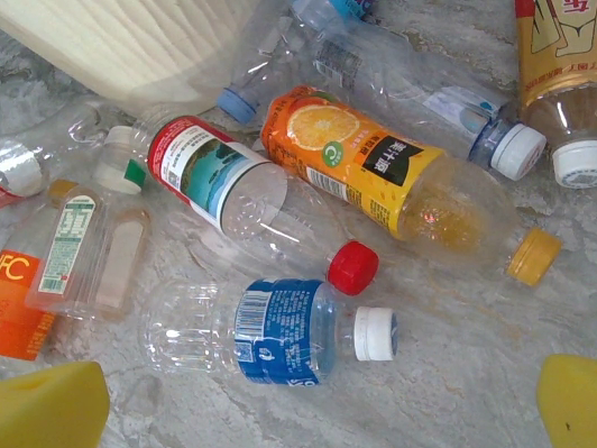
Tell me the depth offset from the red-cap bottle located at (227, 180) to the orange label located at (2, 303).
~4.6 cm
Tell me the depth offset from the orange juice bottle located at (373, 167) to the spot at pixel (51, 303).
~5.8 cm
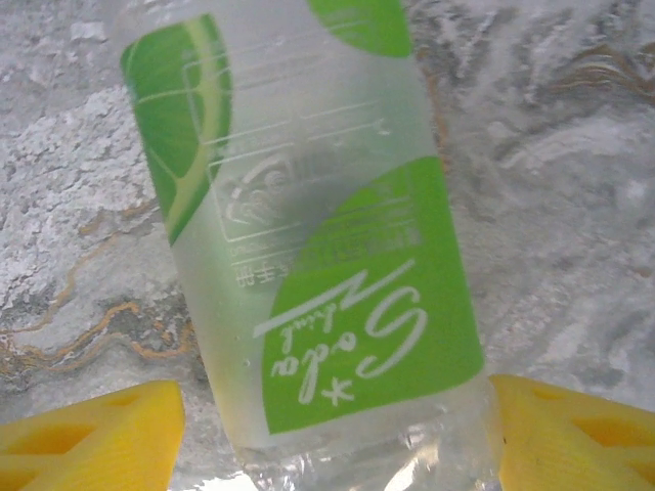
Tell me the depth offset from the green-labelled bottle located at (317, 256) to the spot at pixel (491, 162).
~5.6 cm
